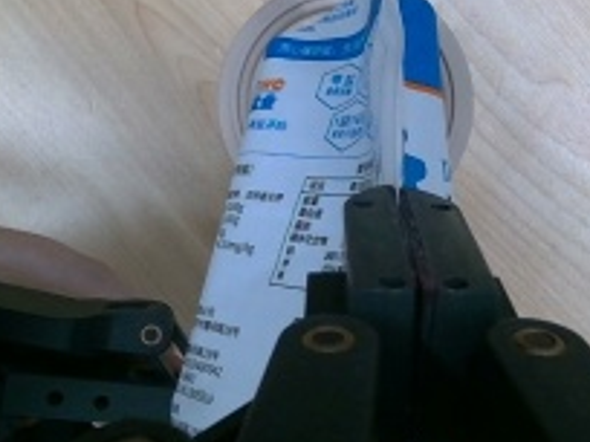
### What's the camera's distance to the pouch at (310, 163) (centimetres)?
Estimated at 15.9 cm.

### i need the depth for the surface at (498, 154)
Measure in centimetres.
Looks like 28.2 cm.

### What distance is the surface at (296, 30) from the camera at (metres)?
The camera is 0.183 m from the surface at (296, 30).

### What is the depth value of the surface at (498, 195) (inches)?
Roughly 11.1 in from the viewpoint.

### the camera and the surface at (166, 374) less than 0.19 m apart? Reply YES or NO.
YES

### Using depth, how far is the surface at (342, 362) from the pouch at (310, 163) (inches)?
Somewhere around 3.7 in.

